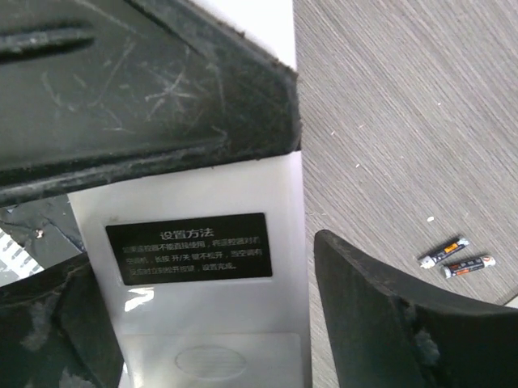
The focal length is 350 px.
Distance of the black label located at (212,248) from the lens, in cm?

Maybe 7.9 centimeters.

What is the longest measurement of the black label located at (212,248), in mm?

Looks like 36 millimeters.

